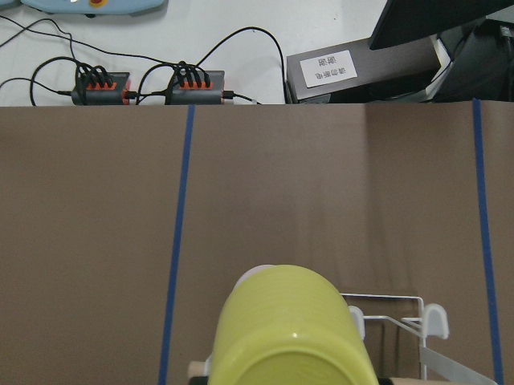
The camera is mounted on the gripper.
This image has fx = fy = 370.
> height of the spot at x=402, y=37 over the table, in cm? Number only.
4.4
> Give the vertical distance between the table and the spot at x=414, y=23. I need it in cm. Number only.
7.2
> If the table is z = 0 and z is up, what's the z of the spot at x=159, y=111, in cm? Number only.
0.0
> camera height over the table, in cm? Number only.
49.2
